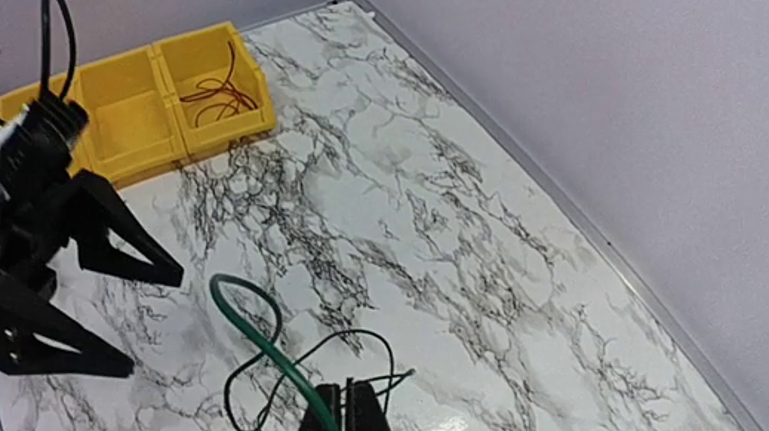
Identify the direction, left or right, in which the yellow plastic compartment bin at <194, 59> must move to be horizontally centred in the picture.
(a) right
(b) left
(a)
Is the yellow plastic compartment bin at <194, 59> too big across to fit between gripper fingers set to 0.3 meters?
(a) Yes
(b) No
(b)
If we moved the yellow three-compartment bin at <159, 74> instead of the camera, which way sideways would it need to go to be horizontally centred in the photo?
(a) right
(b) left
(a)
